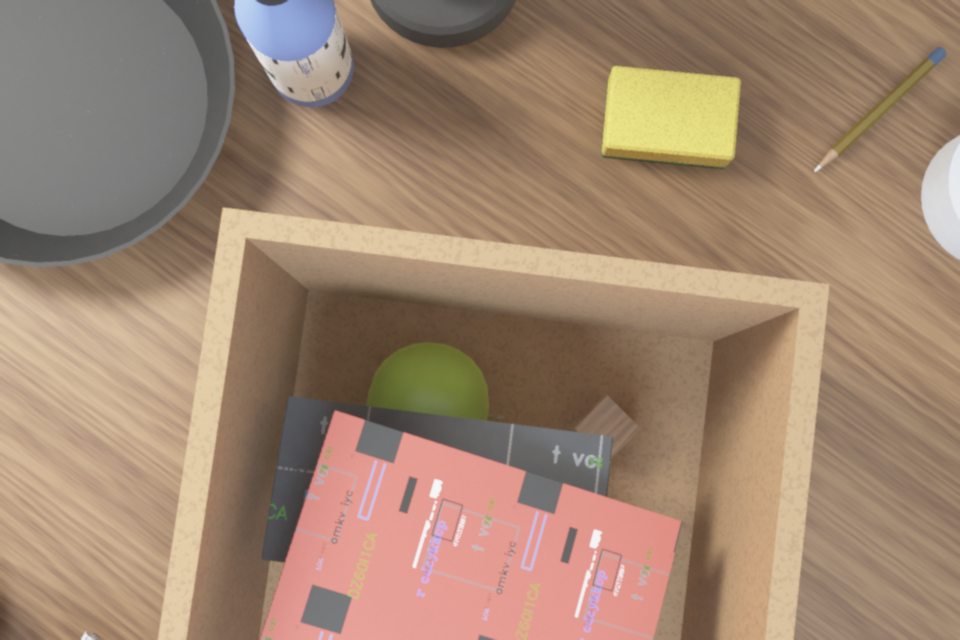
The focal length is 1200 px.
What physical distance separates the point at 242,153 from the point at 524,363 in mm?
239

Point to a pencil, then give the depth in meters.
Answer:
[883,106], 0.811 meters

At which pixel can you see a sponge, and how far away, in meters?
(670, 117), 0.785 meters

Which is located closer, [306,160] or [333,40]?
[333,40]

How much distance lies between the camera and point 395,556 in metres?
0.625

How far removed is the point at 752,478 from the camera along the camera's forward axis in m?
0.638

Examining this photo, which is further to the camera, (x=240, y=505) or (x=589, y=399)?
(x=589, y=399)

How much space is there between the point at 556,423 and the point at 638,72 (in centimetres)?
23.8

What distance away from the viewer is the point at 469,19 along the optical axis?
0.789 metres

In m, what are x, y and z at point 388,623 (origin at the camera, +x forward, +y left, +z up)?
(0.618, 0.047, -0.157)

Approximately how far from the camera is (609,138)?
2.572 feet

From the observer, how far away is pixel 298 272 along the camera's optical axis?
709 millimetres

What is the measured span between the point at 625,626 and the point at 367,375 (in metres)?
0.254

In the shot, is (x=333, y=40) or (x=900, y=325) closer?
(x=333, y=40)

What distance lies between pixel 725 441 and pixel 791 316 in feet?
0.469

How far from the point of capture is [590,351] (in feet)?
2.624

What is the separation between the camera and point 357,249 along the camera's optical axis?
58.7cm

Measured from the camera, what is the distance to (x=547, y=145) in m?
0.816

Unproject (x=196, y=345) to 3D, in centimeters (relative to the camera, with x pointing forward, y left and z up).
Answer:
(80.3, 19.0, -1.7)
